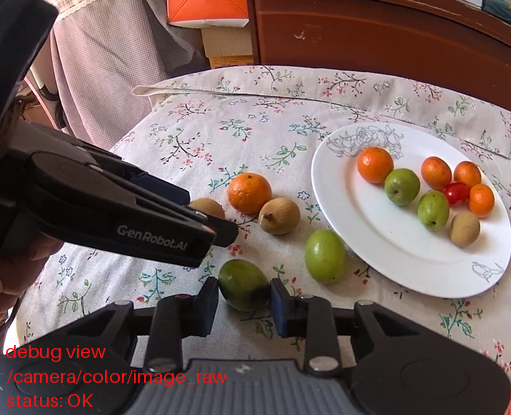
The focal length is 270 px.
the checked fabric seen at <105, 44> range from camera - 0.425m
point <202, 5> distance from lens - 0.391m
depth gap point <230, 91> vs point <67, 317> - 0.202m
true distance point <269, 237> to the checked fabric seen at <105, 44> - 0.522m
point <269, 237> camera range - 0.201m
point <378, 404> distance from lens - 0.040m
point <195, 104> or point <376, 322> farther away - point <195, 104>
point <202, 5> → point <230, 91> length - 0.208m
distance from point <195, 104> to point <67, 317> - 0.303m
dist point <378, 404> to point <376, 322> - 0.035m
